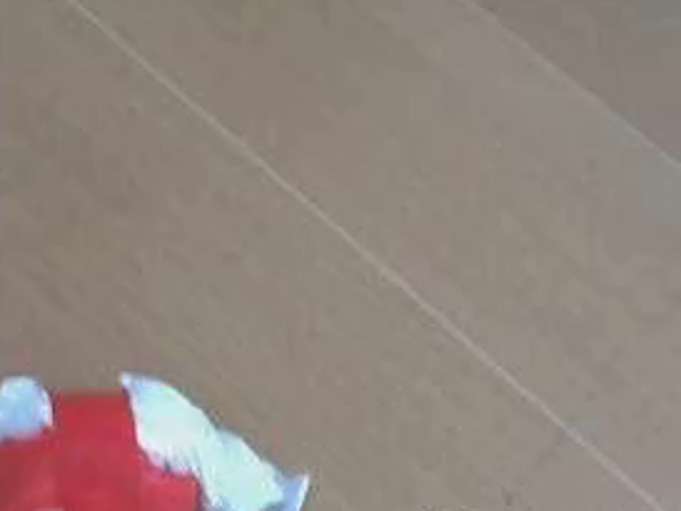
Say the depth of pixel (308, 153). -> The camera is 12.7 in from pixel (308, 153).
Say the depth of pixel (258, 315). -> The camera is 11.0 in from pixel (258, 315).
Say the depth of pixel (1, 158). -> The camera is 10.7 in from pixel (1, 158).
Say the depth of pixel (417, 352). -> The camera is 11.6 in from pixel (417, 352).
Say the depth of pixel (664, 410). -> The camera is 12.7 in from pixel (664, 410).
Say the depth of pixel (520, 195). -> The camera is 13.9 in from pixel (520, 195).
